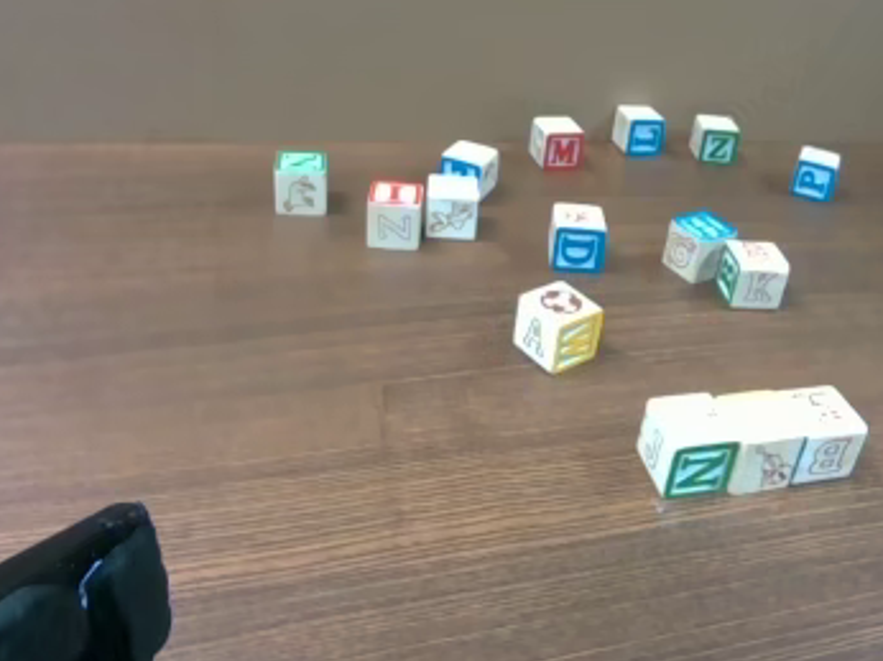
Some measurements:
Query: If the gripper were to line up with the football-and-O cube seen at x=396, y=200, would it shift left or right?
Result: My answer: left.
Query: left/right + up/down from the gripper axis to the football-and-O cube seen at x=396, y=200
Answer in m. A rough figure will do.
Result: To line the gripper up with the football-and-O cube seen at x=396, y=200 in its own frame, it should move 0.10 meters to the left and 0.11 meters down.
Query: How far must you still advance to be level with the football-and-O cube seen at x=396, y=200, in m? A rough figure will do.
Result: Roughly 0.37 meters ahead of the tips.
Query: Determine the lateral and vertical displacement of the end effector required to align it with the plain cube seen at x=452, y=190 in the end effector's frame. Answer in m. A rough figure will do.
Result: To line the gripper up with the plain cube seen at x=452, y=190 in its own frame, it should move 0.07 meters to the left and 0.11 meters down.
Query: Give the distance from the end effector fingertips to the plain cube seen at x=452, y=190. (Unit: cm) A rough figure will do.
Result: The fingertips are 41 centimeters from the plain cube seen at x=452, y=190.
